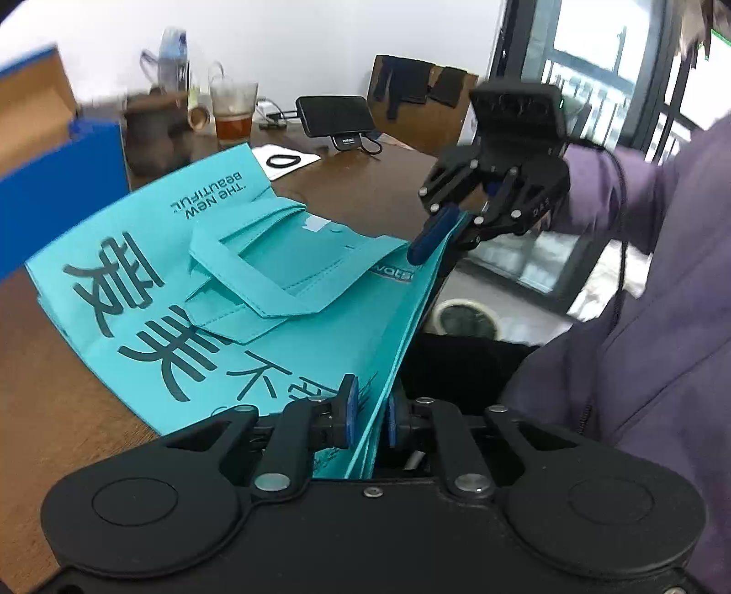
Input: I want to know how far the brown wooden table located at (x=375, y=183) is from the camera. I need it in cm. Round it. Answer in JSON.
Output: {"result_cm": 46}
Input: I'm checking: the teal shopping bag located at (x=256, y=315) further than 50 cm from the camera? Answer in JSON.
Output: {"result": false}
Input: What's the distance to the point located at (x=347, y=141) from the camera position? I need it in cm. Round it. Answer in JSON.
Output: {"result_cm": 56}
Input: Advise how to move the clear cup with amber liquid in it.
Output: Keep it upright and move slowly to avoid spilling.
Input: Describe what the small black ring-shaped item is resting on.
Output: The black ring-shaped item is resting on a white piece of paper or napkin on the table.
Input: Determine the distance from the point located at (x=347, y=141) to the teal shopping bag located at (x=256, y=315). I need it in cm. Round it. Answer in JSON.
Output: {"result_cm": 45}
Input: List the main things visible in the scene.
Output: In view are a teal bag, a brown table, a blue box, a clear cup of amber liquid, a dark pot, a black phone-like device and black grippers.
